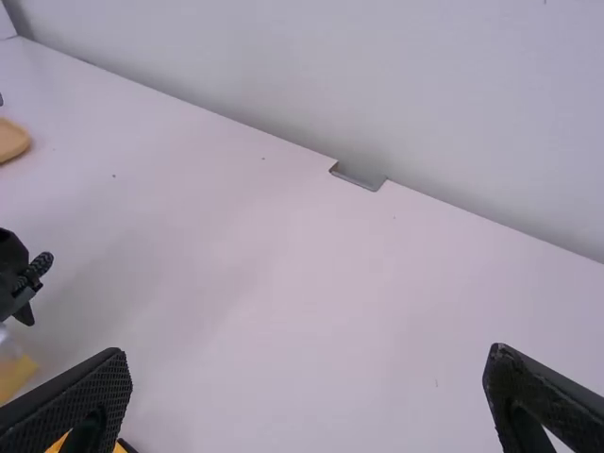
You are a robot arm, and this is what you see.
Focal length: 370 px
the point at (x=494, y=342) camera distance (inches) = 11.8
the point at (x=178, y=229) camera distance (inches) = 14.6
camera depth of the point at (x=392, y=351) (inches) = 11.4
depth of the point at (x=214, y=107) (inches) = 22.5
the point at (x=419, y=168) camera depth (inches) = 17.3
the point at (x=364, y=62) distance from the point at (x=392, y=351) (inches) = 11.8
point-to-point distance the point at (x=221, y=212)–the point at (x=419, y=168) (inches) = 9.3
depth to the point at (x=221, y=212) (inches) = 15.4
